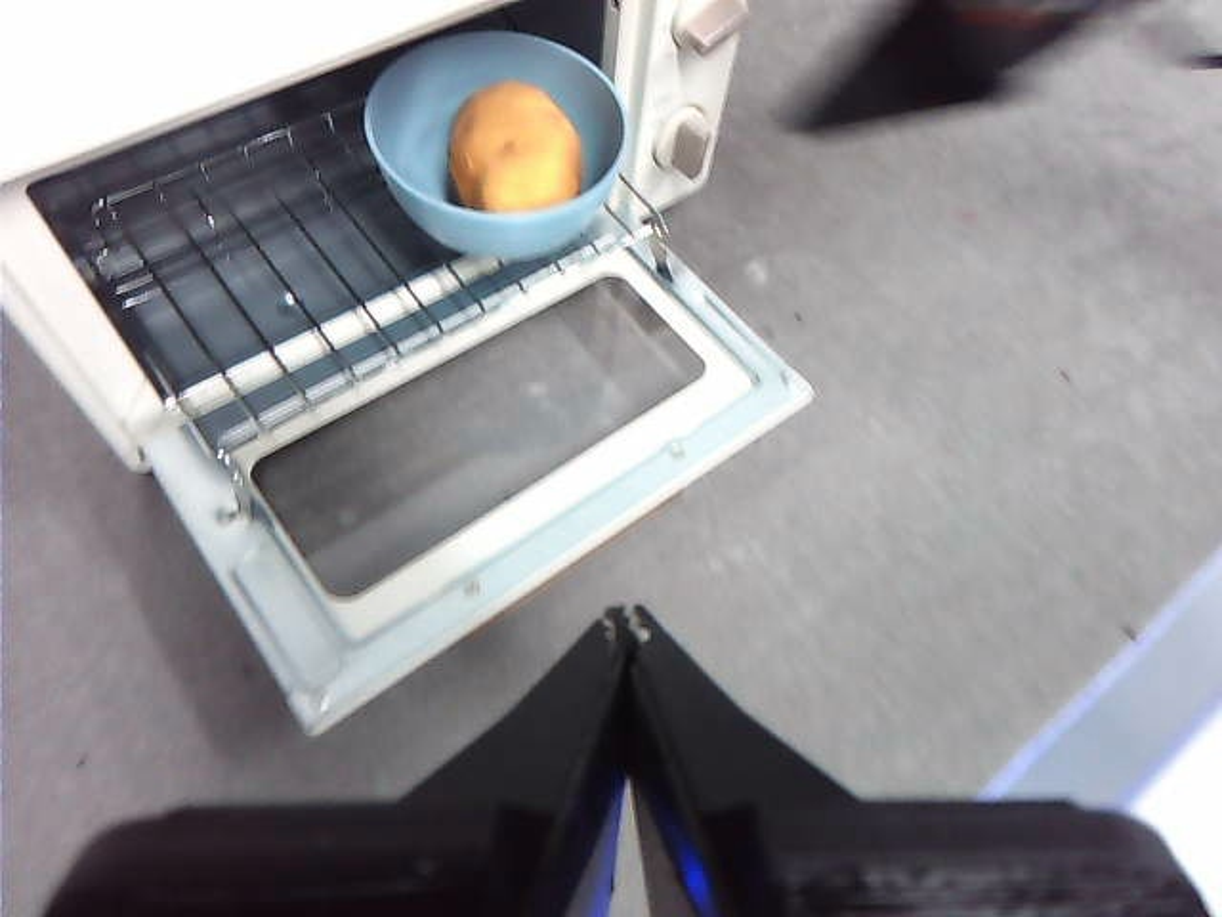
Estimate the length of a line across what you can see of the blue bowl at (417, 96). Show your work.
Real size ≈ 12.0 cm
Edge pixels: (371, 146), (625, 146)
Size in the image = 625 - 371 = 254 px
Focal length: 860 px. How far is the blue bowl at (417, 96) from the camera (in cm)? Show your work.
Distance from the camera = focal length * real size / size in the image = 860 * 12.0 / 254 = 40.6 cm
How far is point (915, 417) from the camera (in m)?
0.509
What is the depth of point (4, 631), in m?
0.405
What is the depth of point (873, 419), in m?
0.506
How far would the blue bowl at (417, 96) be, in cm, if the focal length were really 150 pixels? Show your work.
Distance from the camera = focal length * real size / size in the image = 150 * 12.0 / 254 = 7.1 cm
